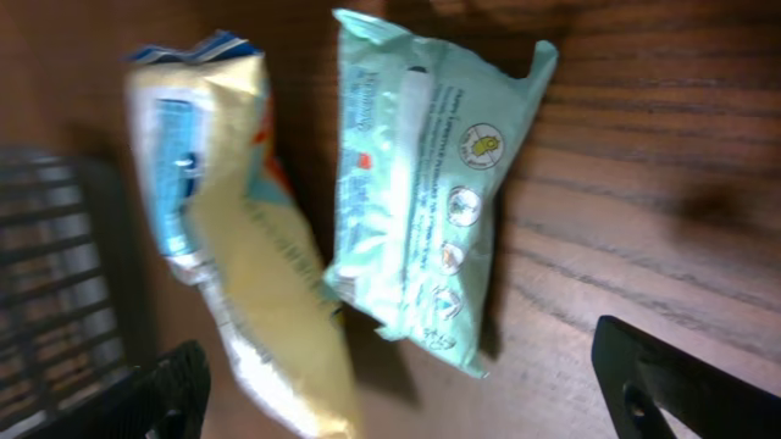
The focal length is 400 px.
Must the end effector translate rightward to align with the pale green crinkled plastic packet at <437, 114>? yes
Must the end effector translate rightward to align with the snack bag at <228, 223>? no
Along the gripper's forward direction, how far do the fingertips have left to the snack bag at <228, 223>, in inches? 3.5 in.
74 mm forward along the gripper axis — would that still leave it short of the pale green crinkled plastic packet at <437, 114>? no
